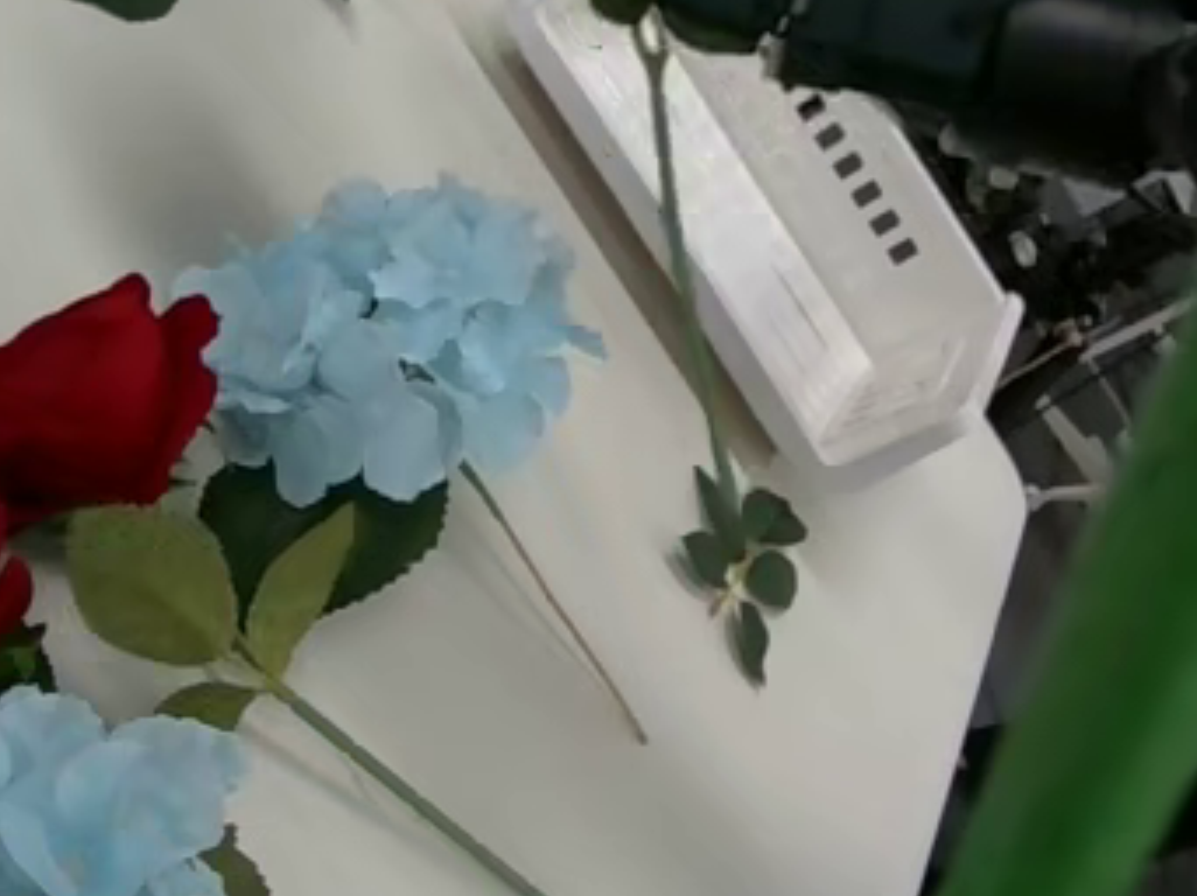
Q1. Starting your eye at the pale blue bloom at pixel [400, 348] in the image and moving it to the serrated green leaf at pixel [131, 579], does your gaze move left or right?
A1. Left.

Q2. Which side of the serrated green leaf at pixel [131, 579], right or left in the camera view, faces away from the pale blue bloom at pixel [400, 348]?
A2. Left.

